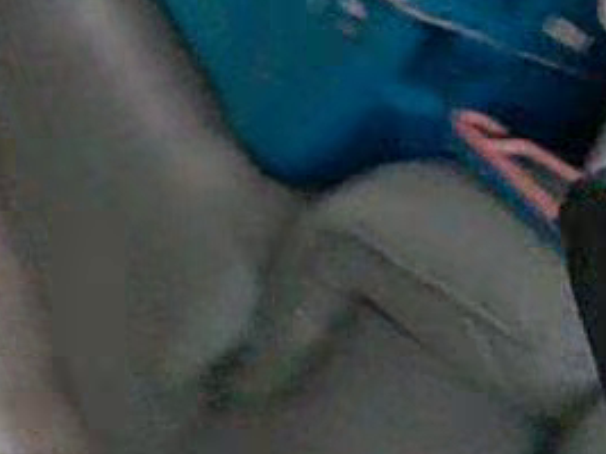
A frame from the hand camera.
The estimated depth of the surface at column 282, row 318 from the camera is 27.5 in.
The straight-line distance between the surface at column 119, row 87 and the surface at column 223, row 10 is 5.3 in.
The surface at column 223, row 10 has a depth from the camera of 32.0 in.
